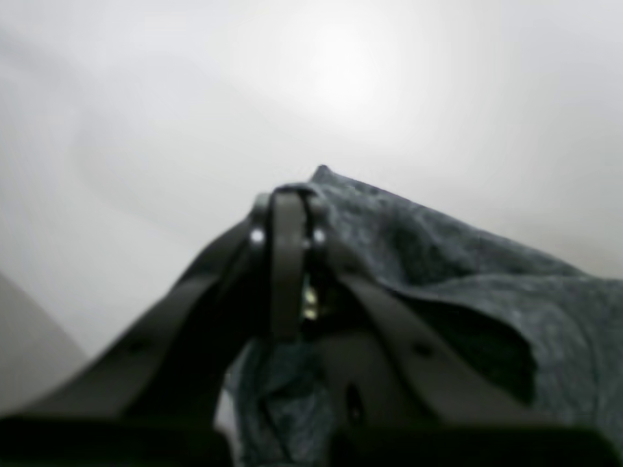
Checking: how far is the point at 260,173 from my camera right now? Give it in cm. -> about 21 cm
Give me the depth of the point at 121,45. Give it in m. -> about 0.23 m
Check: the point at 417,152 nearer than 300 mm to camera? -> yes
